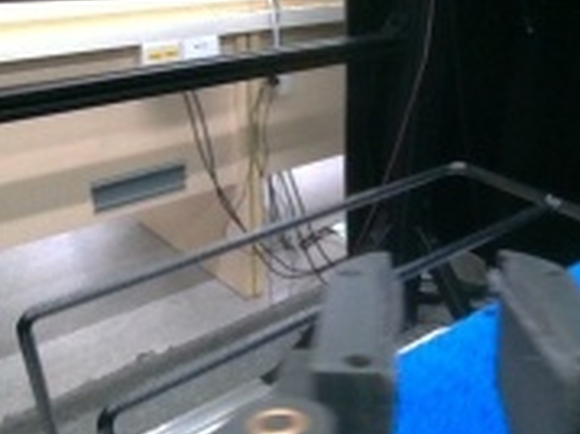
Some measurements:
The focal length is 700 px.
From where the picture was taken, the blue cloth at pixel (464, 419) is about 0.153 m away.
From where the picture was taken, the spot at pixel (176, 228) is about 1.971 m away.
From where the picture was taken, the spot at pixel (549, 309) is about 0.087 m away.
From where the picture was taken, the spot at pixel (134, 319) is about 1.719 m away.
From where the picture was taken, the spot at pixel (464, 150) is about 1.489 m away.
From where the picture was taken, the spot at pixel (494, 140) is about 1.480 m away.
